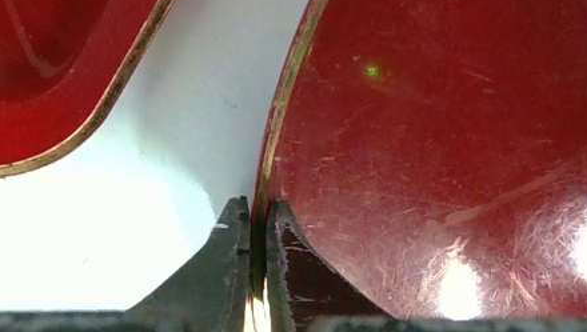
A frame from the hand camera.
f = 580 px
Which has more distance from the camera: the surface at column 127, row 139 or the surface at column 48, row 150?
The surface at column 127, row 139 is more distant.

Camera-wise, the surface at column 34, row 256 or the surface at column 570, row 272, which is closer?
The surface at column 34, row 256 is the nearer one.

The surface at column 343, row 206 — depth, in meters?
Its depth is about 0.153 m.

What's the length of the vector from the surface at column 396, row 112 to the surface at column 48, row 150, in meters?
I get 0.083 m.

